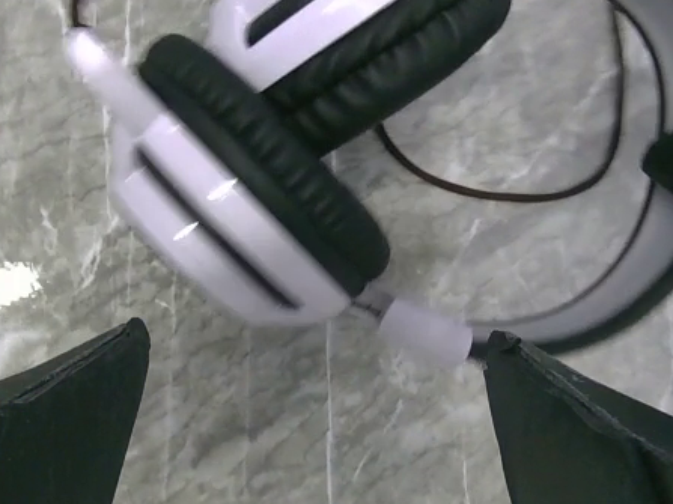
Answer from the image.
Would it be correct to say the white headphones at 366,5 sits farther from the lens than the marble at 313,482? No
If this photo were converted to a disparity image with closer points shown lighter, which would be darker, the marble at 313,482 or the white headphones at 366,5? The marble
